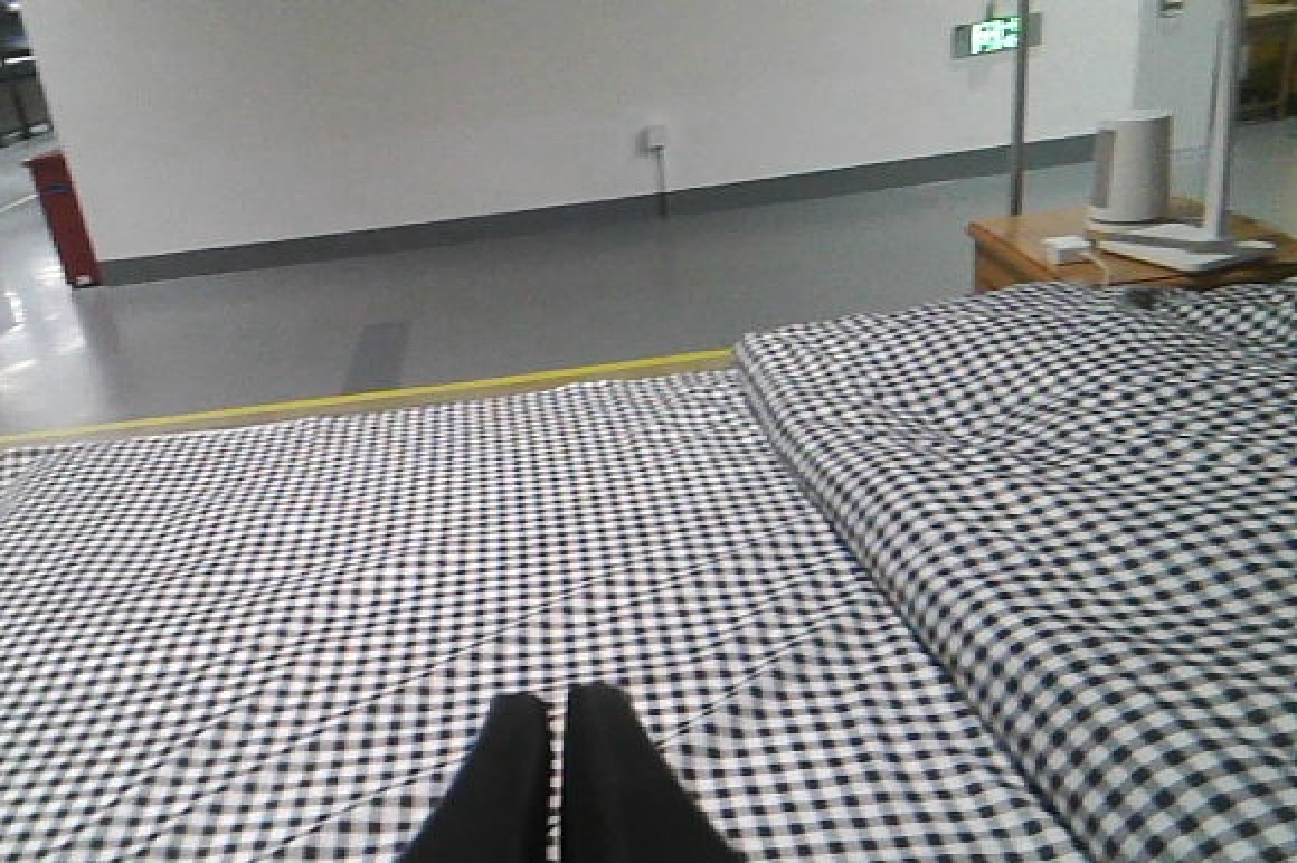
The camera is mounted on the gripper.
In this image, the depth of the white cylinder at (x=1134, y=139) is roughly 1838 millimetres.
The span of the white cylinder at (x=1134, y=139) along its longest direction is 178 millimetres.
